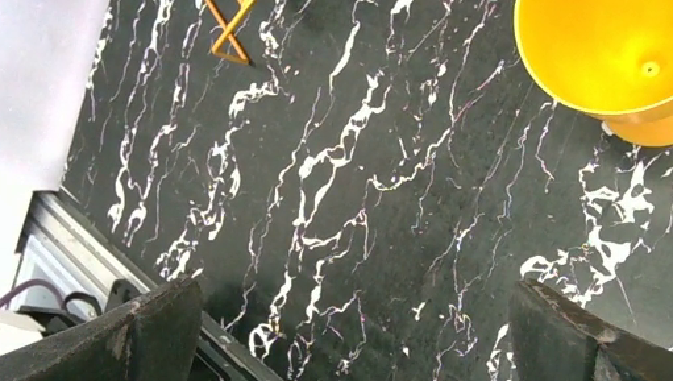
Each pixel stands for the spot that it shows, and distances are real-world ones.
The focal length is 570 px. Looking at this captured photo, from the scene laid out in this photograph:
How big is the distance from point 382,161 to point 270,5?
0.632ft

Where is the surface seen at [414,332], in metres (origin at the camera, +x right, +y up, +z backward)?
(0.061, -0.111, -0.439)

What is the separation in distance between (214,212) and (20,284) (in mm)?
380

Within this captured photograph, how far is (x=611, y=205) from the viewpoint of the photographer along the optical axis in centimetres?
35.8

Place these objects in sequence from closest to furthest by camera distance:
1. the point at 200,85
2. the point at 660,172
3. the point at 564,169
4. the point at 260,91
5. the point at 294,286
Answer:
the point at 660,172 < the point at 564,169 < the point at 294,286 < the point at 260,91 < the point at 200,85

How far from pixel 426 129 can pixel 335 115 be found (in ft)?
0.289

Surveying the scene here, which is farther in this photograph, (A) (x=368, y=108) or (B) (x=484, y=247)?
(A) (x=368, y=108)

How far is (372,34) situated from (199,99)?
0.209 meters

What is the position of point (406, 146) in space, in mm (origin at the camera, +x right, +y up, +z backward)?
(56, 34, -450)

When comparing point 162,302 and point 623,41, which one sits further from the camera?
point 623,41

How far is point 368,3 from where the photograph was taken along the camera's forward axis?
0.477 meters

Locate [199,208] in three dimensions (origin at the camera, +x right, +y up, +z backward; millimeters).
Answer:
(-137, -19, -589)

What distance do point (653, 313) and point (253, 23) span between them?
42.0 cm

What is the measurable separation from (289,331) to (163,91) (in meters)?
0.293

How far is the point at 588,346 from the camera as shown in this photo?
92 mm

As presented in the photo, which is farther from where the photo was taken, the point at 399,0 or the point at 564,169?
the point at 399,0

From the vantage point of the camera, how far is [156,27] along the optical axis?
25.15 inches

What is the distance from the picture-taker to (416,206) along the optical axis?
442 millimetres

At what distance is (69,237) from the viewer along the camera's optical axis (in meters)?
0.728

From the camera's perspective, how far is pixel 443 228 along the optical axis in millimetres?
428

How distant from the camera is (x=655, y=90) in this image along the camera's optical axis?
0.305m

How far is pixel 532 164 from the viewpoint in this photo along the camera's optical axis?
39.0 cm

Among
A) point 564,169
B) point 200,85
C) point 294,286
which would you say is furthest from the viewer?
point 200,85
